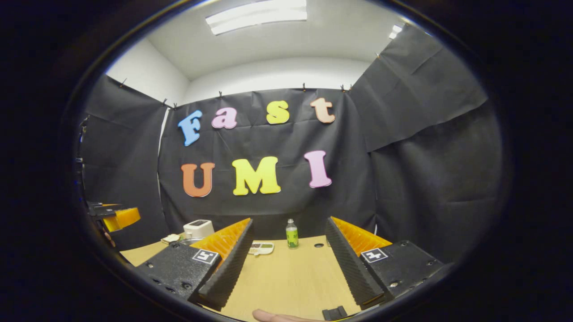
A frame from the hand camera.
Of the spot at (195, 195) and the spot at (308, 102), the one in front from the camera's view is the spot at (195, 195).
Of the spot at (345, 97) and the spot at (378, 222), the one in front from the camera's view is the spot at (378, 222).
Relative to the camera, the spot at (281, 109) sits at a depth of 117.2 centimeters.
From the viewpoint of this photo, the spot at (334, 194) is 101.1 centimeters away.
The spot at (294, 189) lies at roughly 102.6 centimeters from the camera.
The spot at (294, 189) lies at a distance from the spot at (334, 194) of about 30.1 centimeters.
